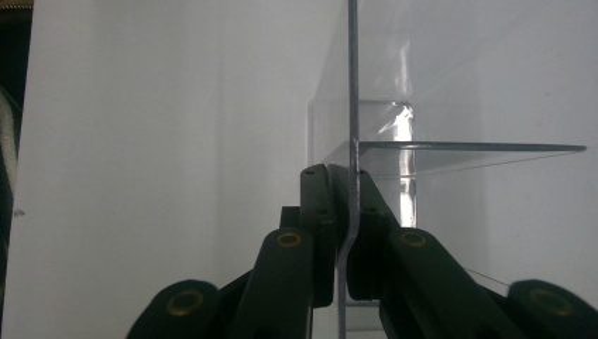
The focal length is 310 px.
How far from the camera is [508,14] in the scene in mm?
188

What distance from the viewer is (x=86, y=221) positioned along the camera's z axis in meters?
0.16

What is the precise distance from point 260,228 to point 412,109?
0.361 feet

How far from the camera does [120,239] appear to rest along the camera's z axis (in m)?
0.16

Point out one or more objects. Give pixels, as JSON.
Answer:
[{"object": "clear wall", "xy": [351, 85]}]

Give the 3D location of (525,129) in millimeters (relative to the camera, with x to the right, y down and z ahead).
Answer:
(136, -24, 182)

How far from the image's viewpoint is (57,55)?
165 mm

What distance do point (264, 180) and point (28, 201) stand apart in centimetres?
12.2

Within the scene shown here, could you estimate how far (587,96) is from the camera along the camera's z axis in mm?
187

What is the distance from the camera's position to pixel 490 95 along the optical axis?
18.2cm

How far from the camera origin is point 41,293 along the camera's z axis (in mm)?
154

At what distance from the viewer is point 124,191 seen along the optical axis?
162 mm

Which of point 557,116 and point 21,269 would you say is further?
point 557,116

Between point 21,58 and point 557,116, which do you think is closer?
point 21,58

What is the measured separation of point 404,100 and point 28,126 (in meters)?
0.20

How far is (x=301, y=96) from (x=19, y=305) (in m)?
0.18

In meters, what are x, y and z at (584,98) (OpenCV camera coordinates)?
(0.175, -0.044, 0.187)
